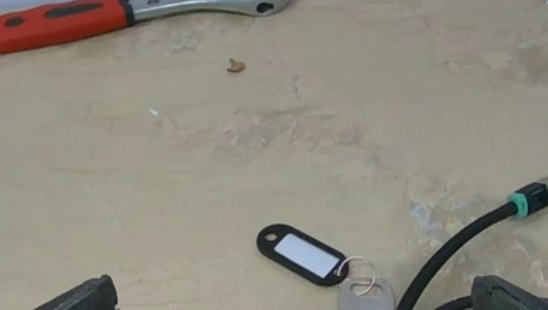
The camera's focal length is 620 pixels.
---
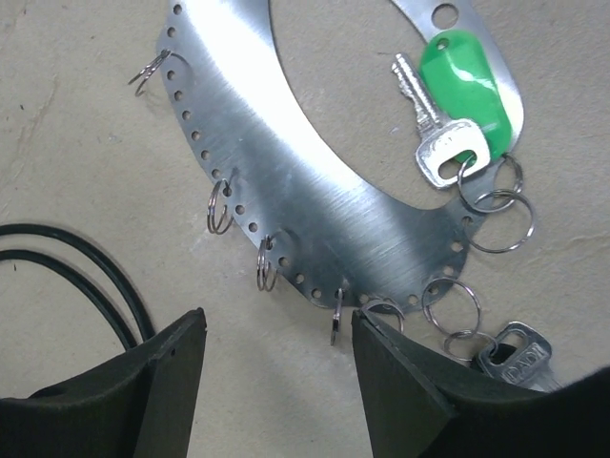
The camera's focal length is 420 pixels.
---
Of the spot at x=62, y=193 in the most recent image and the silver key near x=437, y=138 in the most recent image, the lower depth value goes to the silver key near x=437, y=138 in the most recent image.
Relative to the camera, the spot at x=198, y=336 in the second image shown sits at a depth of 5 inches.
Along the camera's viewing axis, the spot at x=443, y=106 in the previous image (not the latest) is 14 inches out.
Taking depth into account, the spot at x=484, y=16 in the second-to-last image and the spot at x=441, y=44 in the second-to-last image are 2 inches apart.
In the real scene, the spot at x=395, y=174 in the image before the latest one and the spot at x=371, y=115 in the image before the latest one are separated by 2 inches, point to point.
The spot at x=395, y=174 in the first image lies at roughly 13 inches from the camera.
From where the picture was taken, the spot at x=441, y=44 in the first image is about 16 inches away.
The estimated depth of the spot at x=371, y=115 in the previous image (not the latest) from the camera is 14 inches.
